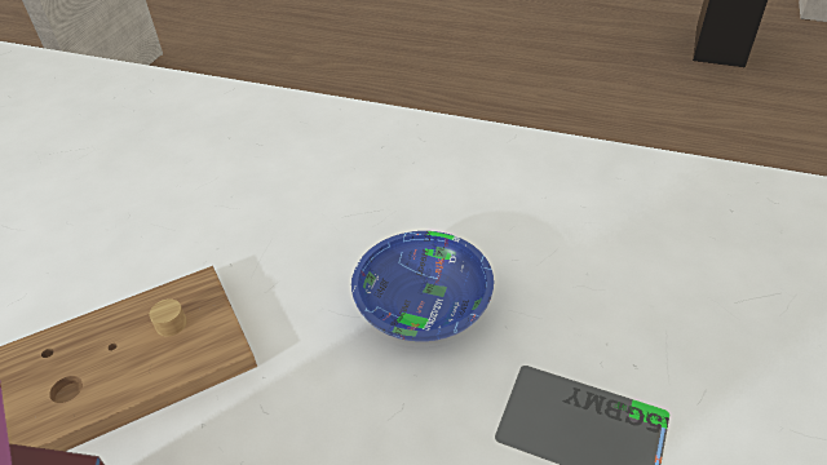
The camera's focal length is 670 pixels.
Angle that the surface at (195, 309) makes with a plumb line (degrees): 90 deg
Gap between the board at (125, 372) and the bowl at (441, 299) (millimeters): 68 millimeters
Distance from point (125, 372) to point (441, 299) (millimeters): 197 millimeters
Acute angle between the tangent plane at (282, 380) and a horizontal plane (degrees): 0 deg
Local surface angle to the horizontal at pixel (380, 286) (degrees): 34 deg
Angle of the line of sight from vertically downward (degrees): 47 deg
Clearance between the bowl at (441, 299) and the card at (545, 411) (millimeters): 38 millimeters
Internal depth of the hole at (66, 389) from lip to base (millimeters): 7 millimeters
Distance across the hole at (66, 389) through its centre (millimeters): 18 millimeters
